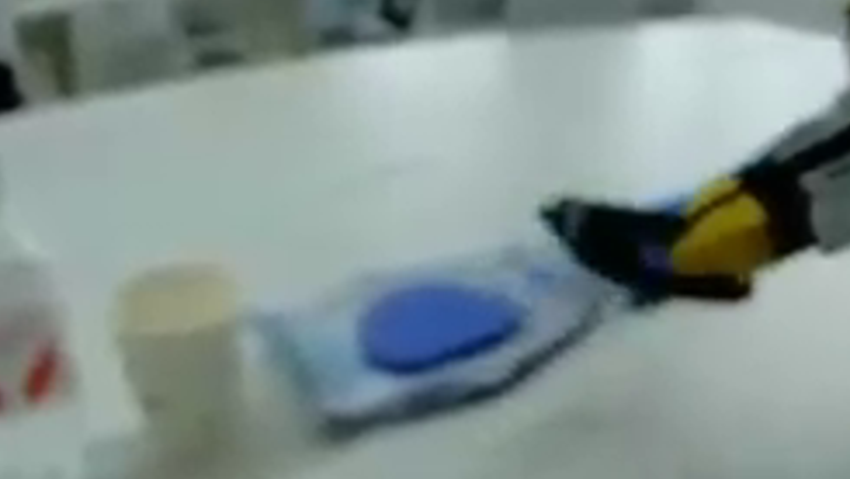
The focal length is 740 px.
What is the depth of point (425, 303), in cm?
47.2
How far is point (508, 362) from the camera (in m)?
0.423
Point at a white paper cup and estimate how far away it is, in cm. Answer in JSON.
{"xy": [175, 310], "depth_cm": 35.0}
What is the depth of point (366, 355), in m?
0.426
